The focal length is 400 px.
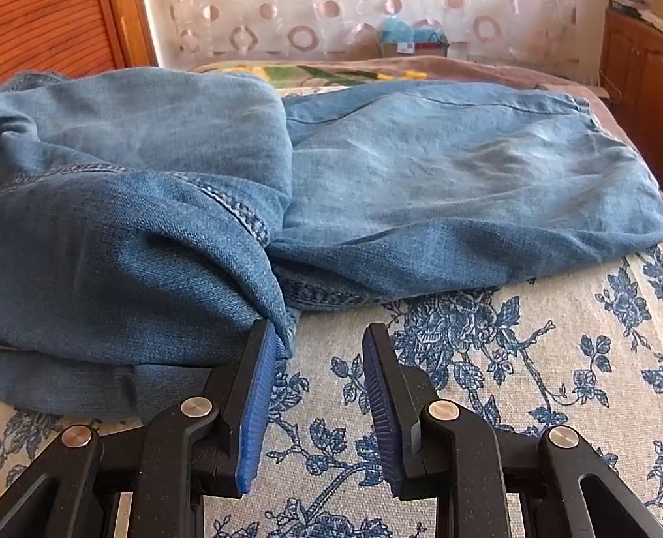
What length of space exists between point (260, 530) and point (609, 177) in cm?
26.1

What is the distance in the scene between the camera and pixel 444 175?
23.6 centimetres

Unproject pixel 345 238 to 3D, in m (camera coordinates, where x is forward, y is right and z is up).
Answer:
(0.188, 0.007, 0.014)

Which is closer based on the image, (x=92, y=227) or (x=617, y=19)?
(x=92, y=227)

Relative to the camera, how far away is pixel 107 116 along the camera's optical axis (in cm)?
25.0

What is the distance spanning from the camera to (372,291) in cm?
16.2

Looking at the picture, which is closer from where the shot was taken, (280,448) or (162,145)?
(280,448)

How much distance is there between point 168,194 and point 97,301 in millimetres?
47

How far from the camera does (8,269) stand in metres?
0.139

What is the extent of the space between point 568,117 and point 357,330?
0.841ft

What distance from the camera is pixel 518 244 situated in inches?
6.39

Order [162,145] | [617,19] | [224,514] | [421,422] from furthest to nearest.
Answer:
[617,19], [162,145], [224,514], [421,422]

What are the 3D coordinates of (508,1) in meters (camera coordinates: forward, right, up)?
(1.446, 0.860, 1.232)

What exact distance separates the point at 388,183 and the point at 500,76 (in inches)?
44.61

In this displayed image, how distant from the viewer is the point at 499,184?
219 mm

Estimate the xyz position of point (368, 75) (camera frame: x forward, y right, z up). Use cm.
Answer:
(111.9, 11.7, 58.8)

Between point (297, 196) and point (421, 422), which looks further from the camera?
point (297, 196)

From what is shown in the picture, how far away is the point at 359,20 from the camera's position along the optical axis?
1.691m

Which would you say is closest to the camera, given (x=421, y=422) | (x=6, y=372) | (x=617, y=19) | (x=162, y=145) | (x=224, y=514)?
(x=421, y=422)

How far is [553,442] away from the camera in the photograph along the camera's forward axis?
6.7 cm

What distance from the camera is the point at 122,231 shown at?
0.377 feet

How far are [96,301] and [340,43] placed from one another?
6.637 feet

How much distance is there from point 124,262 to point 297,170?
0.394 ft
